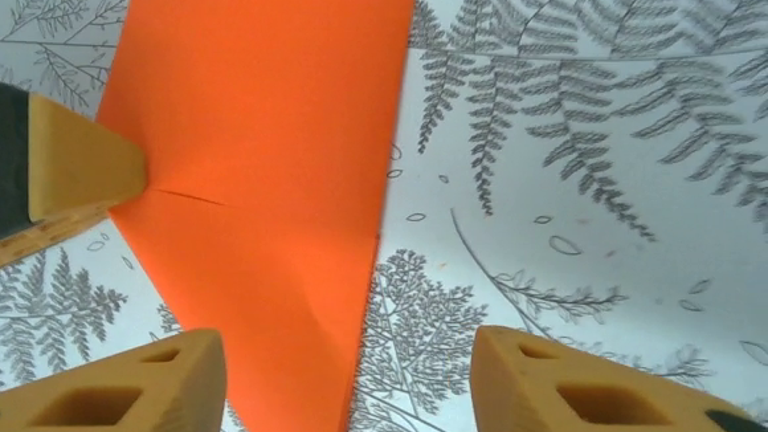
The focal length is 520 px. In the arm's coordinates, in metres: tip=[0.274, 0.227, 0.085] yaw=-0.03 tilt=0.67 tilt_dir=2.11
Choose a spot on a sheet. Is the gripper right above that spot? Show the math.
Sheet: pixel (623, 252)
Going straight down, the gripper lands at: (440, 296)
Gap right in the image ≈ 0.051 m
Gap up in the image ≈ 0.015 m
Image right, in the arm's axes = (cos(yaw), sin(yaw)) = (cos(-0.03), sin(-0.03)) = (1.000, -0.030)
Image up, in the arm's axes = (-sin(yaw), cos(yaw)) = (0.030, 1.000)
Move = gap right * image right + gap up * image up = 0.051 * (1.000, -0.030) + 0.015 * (0.030, 1.000) = (0.051, 0.013) m
Goal = tip + move = (0.274, 0.227) + (0.051, 0.013) = (0.325, 0.240) m
Length of the move = sqrt(0.051^2 + 0.013^2) = 0.053 m
Lined up (within 0.02 m)? 0.053 >= 0.02, so no
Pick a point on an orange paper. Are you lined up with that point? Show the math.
Orange paper: pixel (254, 85)
Going straight down, the gripper lands at: (440, 296)
Gap right in the image ≈ -0.062 m
Gap up in the image ≈ 0.070 m
Image right, in the arm's axes = (cos(yaw), sin(yaw)) = (cos(-0.03), sin(-0.03)) = (1.000, -0.030)
Image up, in the arm's axes = (-sin(yaw), cos(yaw)) = (0.030, 1.000)
Move = gap right * image right + gap up * image up = -0.062 * (1.000, -0.030) + 0.070 * (0.030, 1.000) = (-0.060, 0.072) m
Goal = tip + move = (0.274, 0.227) + (-0.060, 0.072) = (0.214, 0.299) m
Length of the move = sqrt((-0.060)^2 + 0.072^2) = 0.094 m
Lined up (within 0.02 m)? 0.094 >= 0.02, so no
